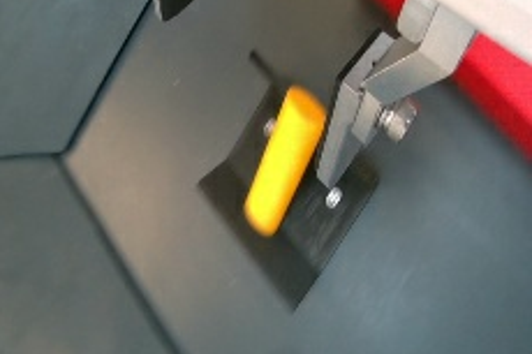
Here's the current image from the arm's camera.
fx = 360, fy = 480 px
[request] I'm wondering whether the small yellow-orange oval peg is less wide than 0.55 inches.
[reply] No.
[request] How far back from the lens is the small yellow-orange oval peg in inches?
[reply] 10.4 inches.
